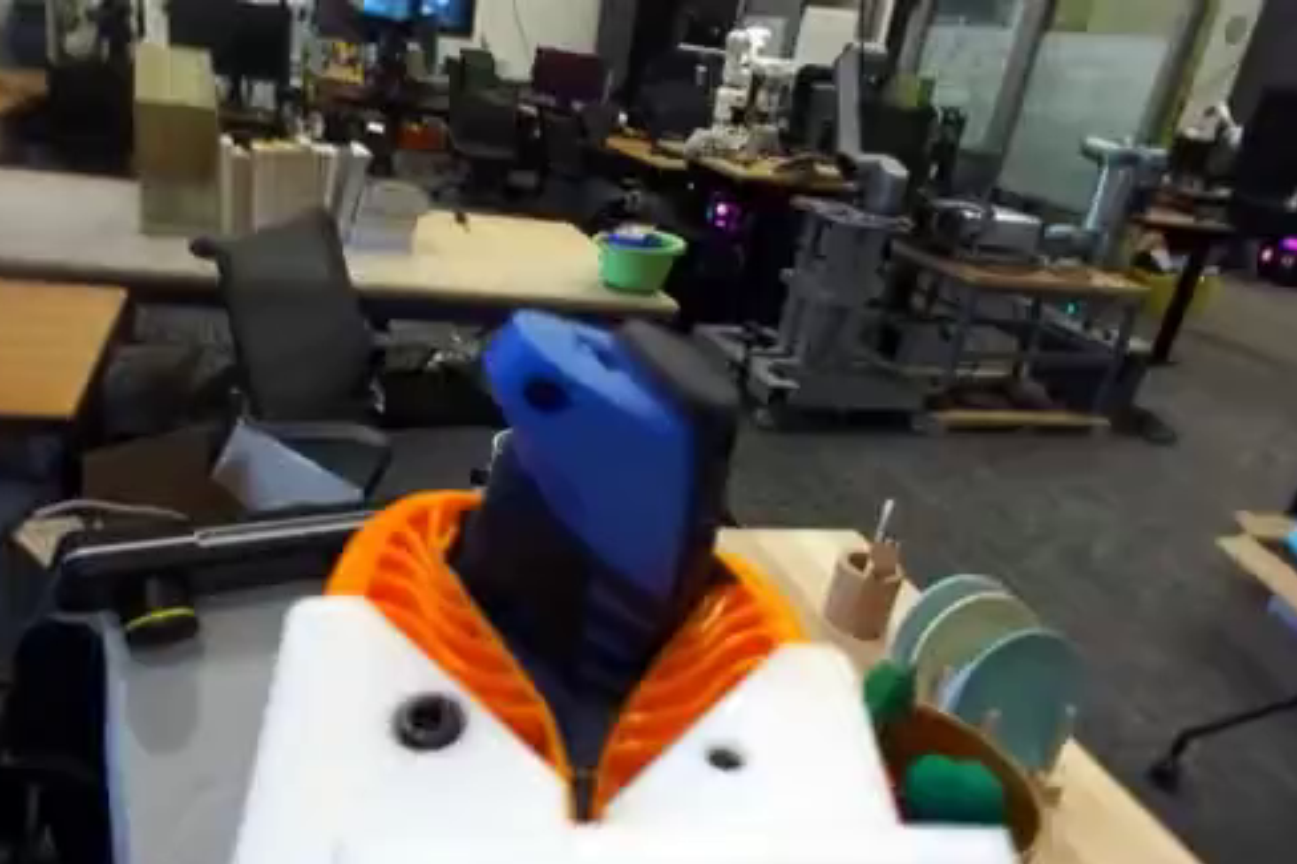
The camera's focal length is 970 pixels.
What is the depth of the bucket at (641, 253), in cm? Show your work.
Real span ≈ 17.6 cm
Edge pixels: (601, 263), (673, 263)
Span in the image = 673 − 601 = 72 px
Distance = focal length × real span ÷ span in the image = 970 × 17.6 ÷ 72 = 237.1 cm
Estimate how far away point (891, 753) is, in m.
0.606
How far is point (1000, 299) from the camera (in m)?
4.845
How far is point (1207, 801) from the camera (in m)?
2.185
